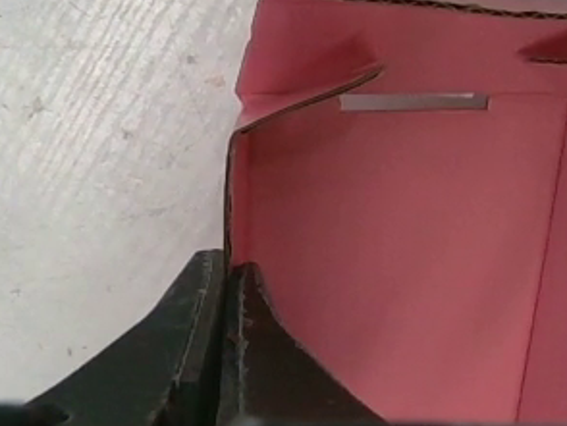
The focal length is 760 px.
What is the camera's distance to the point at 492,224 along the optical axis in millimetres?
179

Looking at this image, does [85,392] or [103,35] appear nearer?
[85,392]

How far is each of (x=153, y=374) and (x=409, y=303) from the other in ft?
0.337

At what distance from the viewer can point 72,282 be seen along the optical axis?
192 millimetres

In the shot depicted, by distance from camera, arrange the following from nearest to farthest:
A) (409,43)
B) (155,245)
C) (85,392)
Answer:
(85,392)
(409,43)
(155,245)

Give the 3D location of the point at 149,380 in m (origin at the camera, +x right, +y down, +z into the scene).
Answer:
(-0.015, 0.019, 0.086)

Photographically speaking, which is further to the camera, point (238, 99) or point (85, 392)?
point (238, 99)

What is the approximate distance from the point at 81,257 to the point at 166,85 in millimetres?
49

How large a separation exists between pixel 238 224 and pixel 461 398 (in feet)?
0.232

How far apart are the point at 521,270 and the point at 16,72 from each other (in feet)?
0.421

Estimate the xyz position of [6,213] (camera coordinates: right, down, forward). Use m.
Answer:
(-0.069, 0.000, 0.186)

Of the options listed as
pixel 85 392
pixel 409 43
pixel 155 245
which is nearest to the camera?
pixel 85 392

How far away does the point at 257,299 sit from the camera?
0.118 meters

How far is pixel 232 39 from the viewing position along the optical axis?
171mm

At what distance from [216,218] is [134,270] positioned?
2.5 centimetres

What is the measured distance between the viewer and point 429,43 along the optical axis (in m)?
0.165

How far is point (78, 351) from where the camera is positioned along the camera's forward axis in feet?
0.650

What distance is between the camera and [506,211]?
0.179 metres

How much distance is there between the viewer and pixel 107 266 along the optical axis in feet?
0.623

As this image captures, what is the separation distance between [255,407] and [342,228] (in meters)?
0.098

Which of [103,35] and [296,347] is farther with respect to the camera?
[103,35]

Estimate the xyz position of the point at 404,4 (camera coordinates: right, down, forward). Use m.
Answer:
(0.026, -0.045, 0.162)

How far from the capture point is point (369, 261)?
17.6cm
